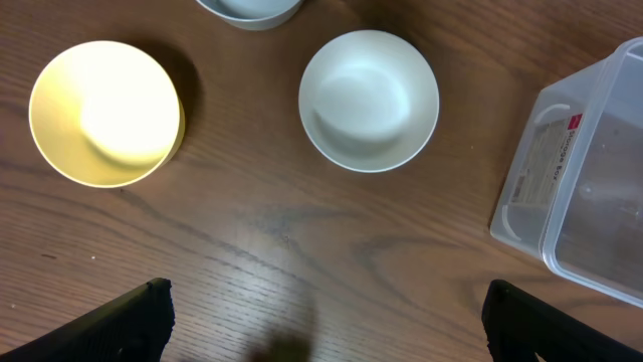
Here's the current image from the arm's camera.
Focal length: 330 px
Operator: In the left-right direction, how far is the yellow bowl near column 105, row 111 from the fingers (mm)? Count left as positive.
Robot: 204
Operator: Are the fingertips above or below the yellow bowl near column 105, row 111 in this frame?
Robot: Below
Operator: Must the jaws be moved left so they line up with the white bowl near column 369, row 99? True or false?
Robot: False
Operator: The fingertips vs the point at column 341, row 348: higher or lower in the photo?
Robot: Higher
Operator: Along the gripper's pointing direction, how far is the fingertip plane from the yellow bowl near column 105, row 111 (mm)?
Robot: 231
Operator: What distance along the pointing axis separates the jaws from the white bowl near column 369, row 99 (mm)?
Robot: 251
